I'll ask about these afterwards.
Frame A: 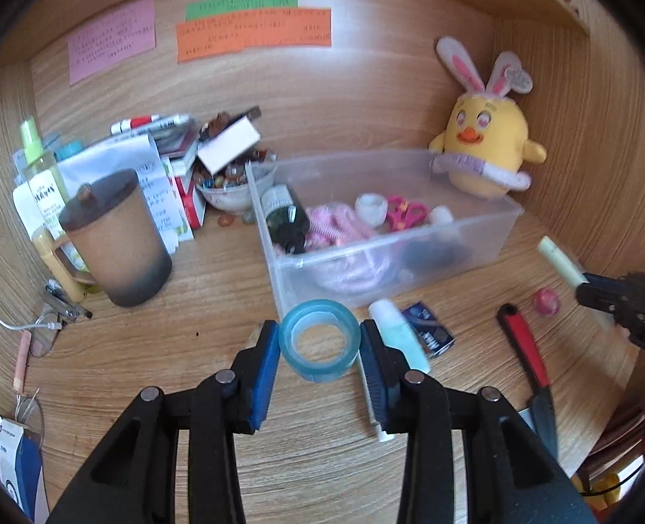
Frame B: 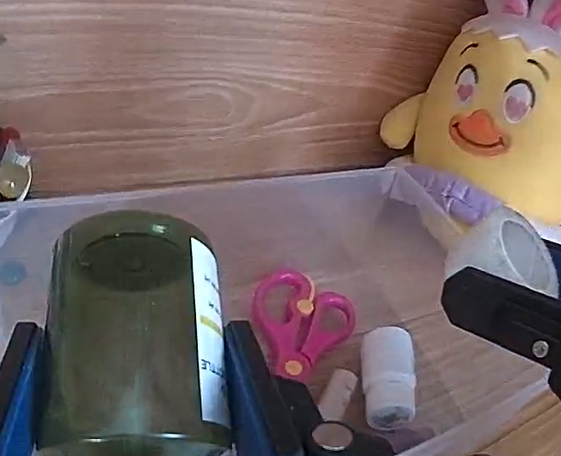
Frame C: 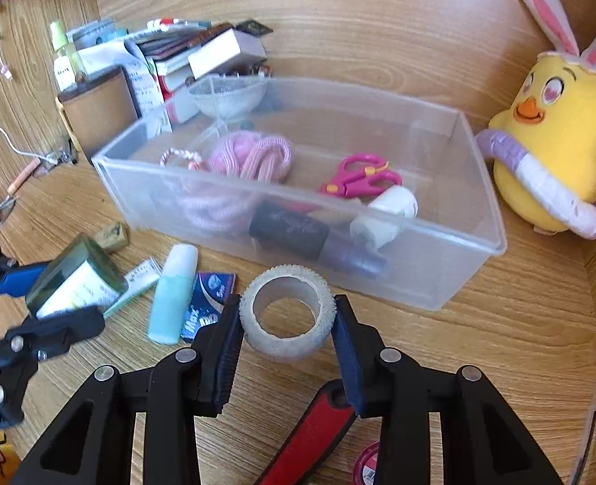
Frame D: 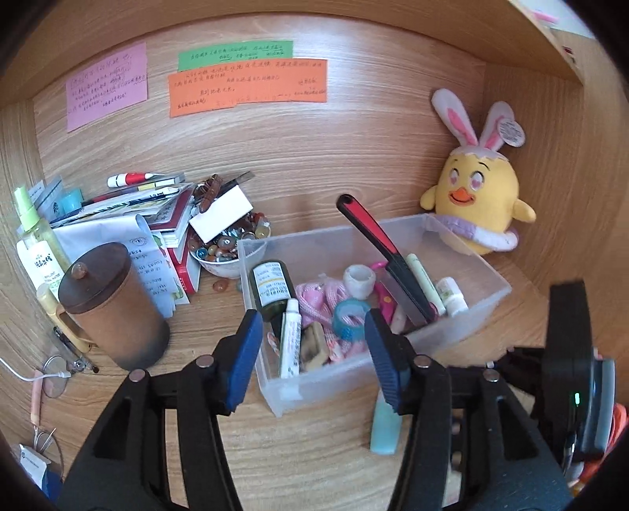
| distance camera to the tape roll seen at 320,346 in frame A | 7.6 inches. |
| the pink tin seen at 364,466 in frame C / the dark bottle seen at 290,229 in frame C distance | 5.1 inches. |
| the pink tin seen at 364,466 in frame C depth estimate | 3.9 inches. |
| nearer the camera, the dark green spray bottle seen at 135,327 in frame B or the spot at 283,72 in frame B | The dark green spray bottle seen at 135,327 in frame B. |
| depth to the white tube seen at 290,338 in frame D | 7.3 inches. |
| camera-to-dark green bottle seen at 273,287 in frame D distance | 8.6 inches. |
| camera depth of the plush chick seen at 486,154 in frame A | 11.5 inches. |
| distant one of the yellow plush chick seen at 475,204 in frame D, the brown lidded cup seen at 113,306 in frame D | The yellow plush chick. |
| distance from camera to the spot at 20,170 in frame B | 9.8 inches. |
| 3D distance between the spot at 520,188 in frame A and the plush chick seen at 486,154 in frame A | 2.7 inches. |
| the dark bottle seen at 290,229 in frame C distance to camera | 5.7 inches. |
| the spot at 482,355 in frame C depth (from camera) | 5.5 inches. |
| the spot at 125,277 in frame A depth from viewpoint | 7.3 inches. |
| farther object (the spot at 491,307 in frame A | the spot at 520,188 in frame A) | The spot at 520,188 in frame A. |
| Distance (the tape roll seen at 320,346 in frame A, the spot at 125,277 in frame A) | 7.3 inches. |
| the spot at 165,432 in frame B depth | 3.4 inches. |
